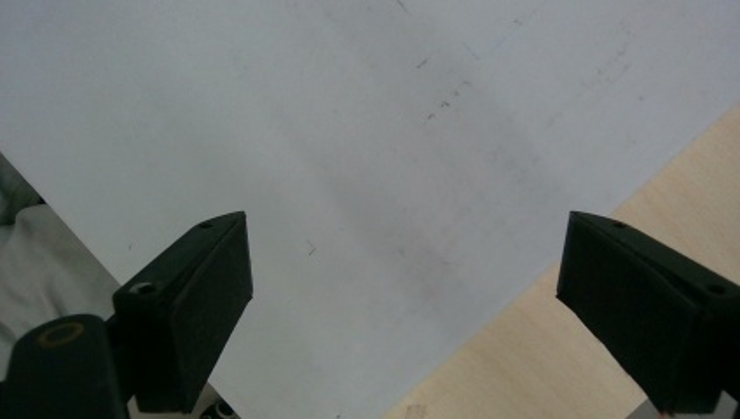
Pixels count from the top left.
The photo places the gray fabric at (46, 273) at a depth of 13.5 in.
